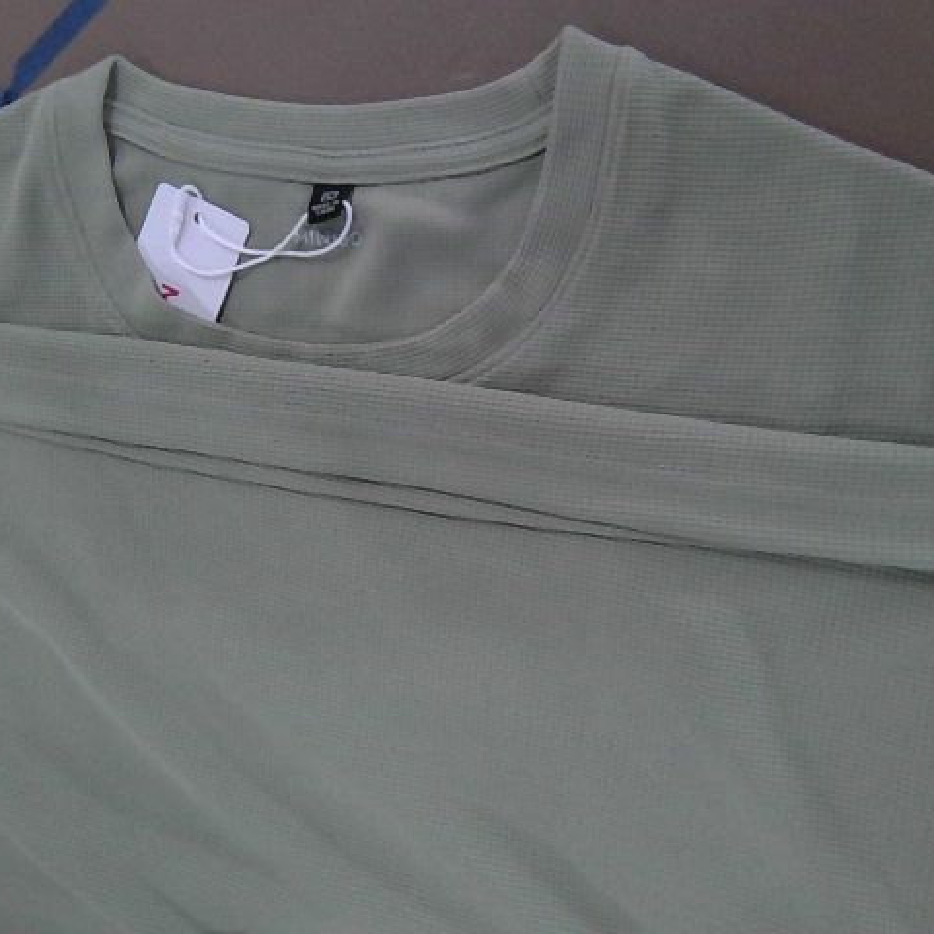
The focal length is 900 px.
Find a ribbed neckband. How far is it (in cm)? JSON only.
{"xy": [555, 106], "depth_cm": 28.8}
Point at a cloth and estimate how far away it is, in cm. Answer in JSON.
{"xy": [573, 563], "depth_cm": 30.2}
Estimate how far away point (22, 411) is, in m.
0.343
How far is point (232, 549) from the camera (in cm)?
33.0
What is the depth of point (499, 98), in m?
0.292
